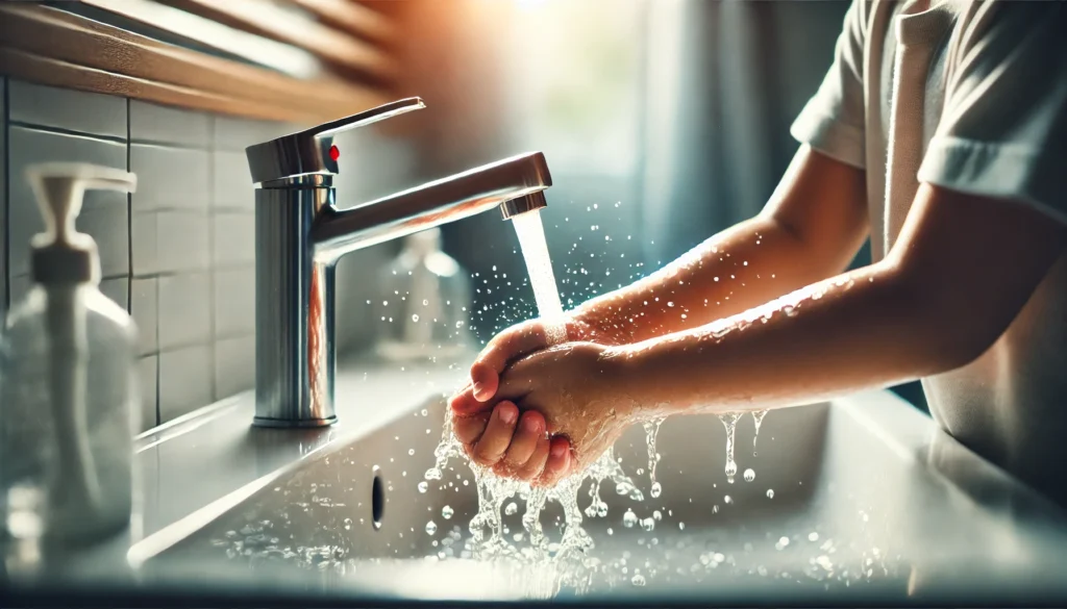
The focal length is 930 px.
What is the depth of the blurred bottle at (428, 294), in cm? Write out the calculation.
Endpoints: (423, 231), (422, 360)
True span ≈ 15.4 cm
Apparent span = sqrt((423 - 422)^2 + (360 - 231)^2) = 129 px
Depth = focal length * true span / apparent span = 930 * 15.4 / 129 = 111.0 cm
